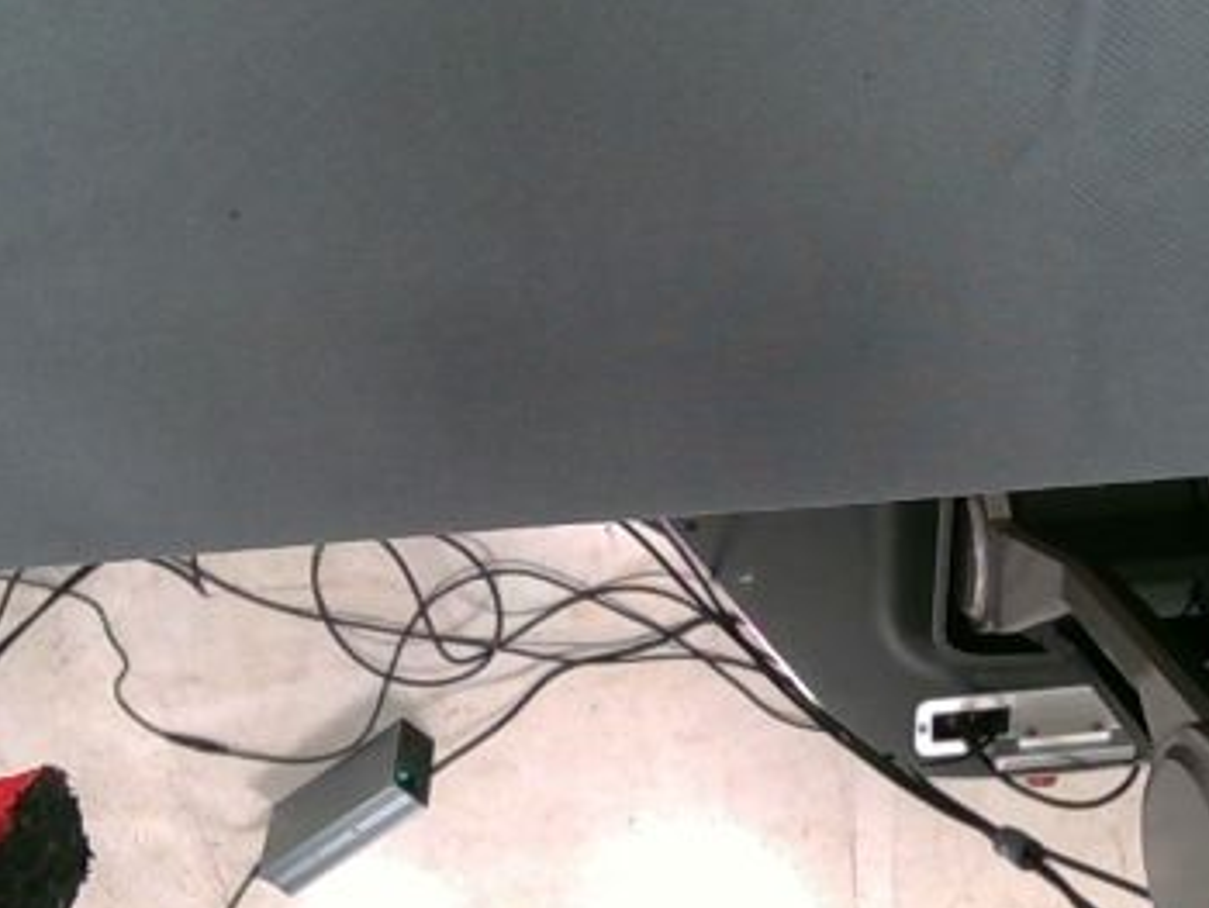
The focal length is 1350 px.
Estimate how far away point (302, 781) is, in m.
1.472
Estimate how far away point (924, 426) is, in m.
0.230
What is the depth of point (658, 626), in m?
1.358
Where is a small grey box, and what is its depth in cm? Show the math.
Location: (374, 788)
Endpoints: (261, 864), (430, 749)
Size in the image = √((430 - 261)² + (864 - 749)²) = 204 px
True size ≈ 23.0 cm
Depth = focal length · true size / size in the image = 1350 · 23.0 / 204 = 152.2 cm
